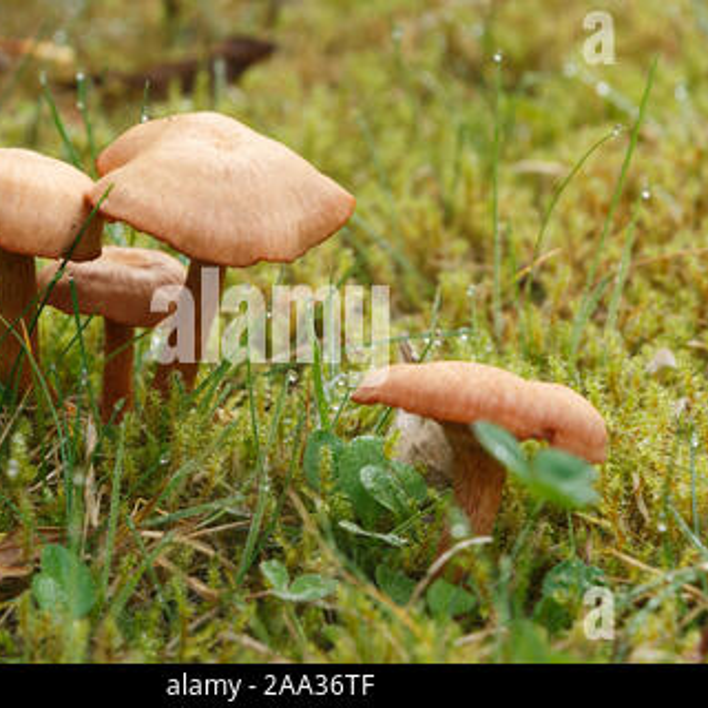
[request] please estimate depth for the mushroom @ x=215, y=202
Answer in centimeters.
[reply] 22.4 cm
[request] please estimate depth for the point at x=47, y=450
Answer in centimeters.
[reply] 26.3 cm
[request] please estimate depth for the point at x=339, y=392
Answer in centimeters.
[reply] 27.7 cm
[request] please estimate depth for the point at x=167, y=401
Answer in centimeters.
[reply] 26.9 cm
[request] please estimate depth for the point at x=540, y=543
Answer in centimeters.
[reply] 23.7 cm
